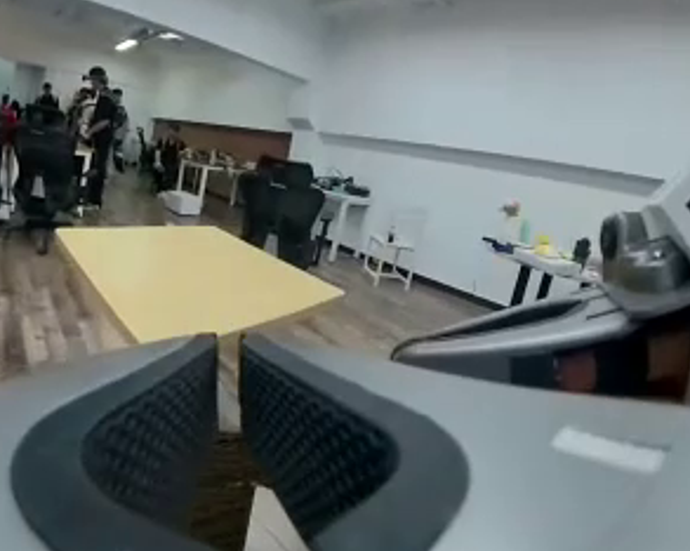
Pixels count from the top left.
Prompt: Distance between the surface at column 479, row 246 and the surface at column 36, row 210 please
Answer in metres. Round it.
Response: 4.1m.

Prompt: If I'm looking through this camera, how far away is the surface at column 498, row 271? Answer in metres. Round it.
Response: 3.8m.

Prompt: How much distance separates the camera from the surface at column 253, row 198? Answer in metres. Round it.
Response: 2.1m.

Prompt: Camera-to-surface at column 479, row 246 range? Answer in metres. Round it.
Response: 3.9m.

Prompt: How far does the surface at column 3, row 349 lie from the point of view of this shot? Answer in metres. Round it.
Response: 1.1m.

